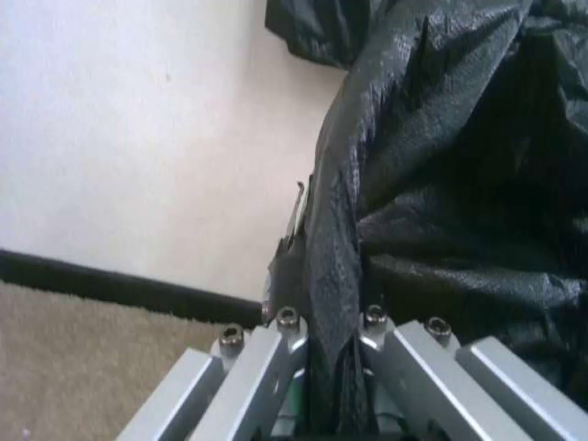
| camera-to-point x=177, y=94 distance | 38.8 cm |
| depth at point x=67, y=376 | 42.1 cm |
| Euclidean distance point x=177, y=94 to point x=236, y=236 | 19.0 cm |
